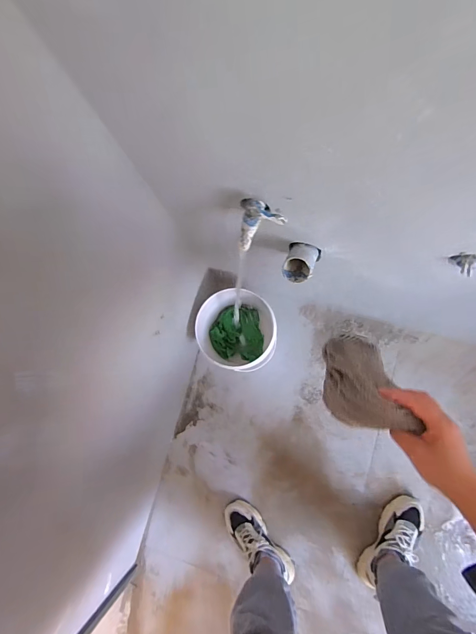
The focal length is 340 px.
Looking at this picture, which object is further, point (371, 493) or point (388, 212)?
point (388, 212)

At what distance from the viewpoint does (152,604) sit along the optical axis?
0.994 m

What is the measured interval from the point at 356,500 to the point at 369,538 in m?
0.105

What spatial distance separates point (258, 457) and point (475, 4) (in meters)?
1.236

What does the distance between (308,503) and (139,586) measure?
0.584m

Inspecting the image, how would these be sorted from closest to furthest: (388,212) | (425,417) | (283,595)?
1. (425,417)
2. (283,595)
3. (388,212)

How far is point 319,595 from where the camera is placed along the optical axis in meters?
0.927

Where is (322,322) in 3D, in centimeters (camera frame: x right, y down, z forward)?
(26.2, 2.1, 104.6)

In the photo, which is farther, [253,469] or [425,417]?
[253,469]

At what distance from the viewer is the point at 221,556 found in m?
0.974

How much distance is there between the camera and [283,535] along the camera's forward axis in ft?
3.214

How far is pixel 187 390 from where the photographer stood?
1067mm

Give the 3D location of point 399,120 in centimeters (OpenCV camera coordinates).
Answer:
(44.6, -54.1, 95.9)

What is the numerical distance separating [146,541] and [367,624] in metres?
0.685

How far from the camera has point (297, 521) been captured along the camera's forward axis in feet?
3.229

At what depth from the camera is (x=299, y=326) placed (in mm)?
1041

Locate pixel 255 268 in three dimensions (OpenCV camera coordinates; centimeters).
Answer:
(5.3, -14.3, 101.3)

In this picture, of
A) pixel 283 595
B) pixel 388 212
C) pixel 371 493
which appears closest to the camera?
pixel 283 595

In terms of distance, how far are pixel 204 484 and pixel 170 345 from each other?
0.481 meters

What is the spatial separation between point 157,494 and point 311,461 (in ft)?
1.610

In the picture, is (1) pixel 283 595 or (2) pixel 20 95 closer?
(2) pixel 20 95

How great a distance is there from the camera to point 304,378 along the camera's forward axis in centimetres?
102.5

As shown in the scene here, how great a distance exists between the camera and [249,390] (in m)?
1.044
